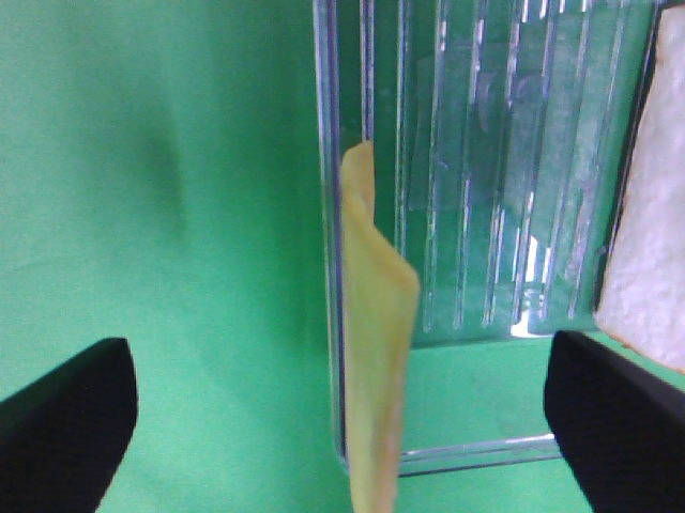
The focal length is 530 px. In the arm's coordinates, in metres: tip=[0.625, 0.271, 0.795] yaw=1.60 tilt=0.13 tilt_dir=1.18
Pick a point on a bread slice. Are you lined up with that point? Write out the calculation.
Bread slice: pixel (640, 312)
Where the gripper would land: (340, 371)
Error right in the image ≈ 0.104 m
Error up in the image ≈ -0.014 m (as if seen from straight overhead; perspective puts the point's pixel above the landing spot)
Image right, in the arm's axes = (cos(yaw), sin(yaw)) = (cos(1.60), sin(1.60)) = (-0.029, 1.000)
Image up, in the arm's axes = (-sin(yaw), cos(yaw)) = (-1.000, -0.029)
Move = error right · image right + error up · image up = 0.104 · (-0.029, 1.000) + (-0.014) · (-1.000, -0.029) = (0.011, 0.104) m
New position = tip + move = (0.625, 0.271) + (0.011, 0.104) = (0.636, 0.375) m
Length of the move = √(0.011² + 0.104²) = 0.105 m
Lined up (within 0.02 m)? 0.105 ≥ 0.02, so no
